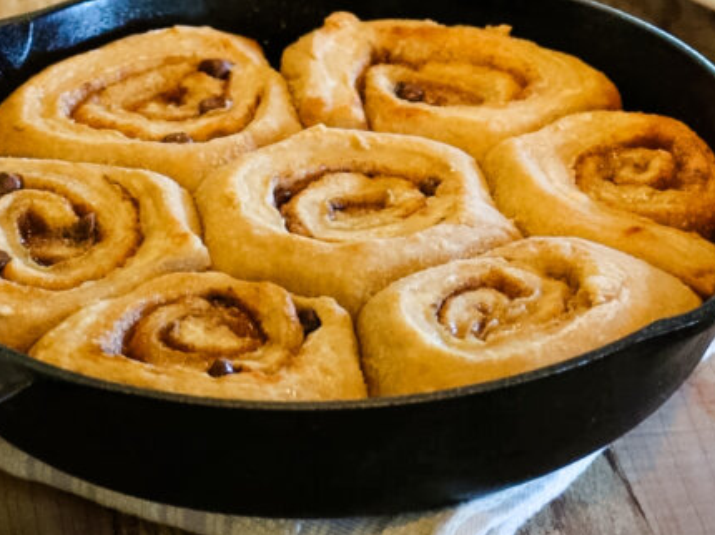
What does the golden brown cinnamon roll near (507, 314) measure lengthwise in inches? Leave out the unit. 3.7
